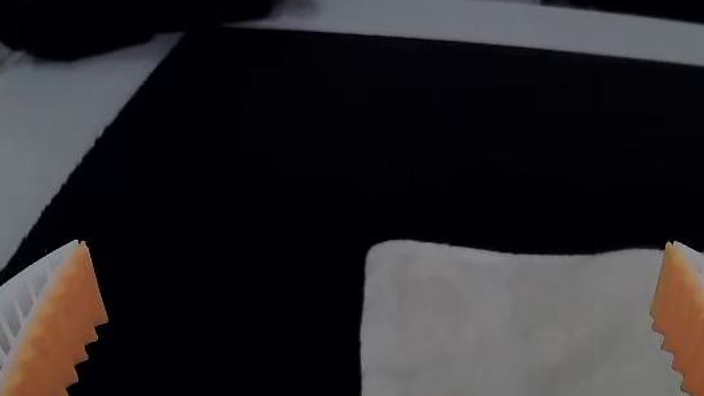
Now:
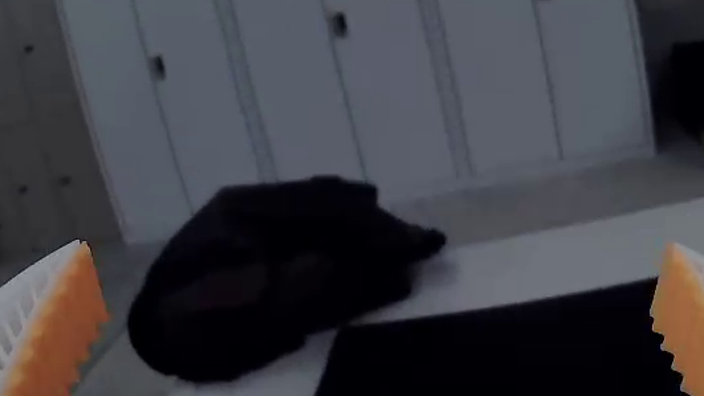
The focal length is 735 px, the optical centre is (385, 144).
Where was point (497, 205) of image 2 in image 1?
hidden
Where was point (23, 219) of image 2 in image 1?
out of view
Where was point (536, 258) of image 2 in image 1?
[406, 10]
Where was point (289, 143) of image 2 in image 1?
out of view
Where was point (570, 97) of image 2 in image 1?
out of view
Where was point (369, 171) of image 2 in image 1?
out of view
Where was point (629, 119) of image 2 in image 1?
out of view
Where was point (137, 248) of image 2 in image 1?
hidden
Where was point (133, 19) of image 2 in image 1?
out of view
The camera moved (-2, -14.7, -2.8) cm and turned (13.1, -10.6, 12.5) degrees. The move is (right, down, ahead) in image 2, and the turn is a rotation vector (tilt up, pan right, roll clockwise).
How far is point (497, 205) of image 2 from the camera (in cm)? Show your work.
Match in image 1: hidden, so can't triangulate
Depth ≈ 341.8 cm
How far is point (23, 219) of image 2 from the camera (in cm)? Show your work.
Match in image 1: out of view, so can't triangulate
Depth ≈ 430.3 cm
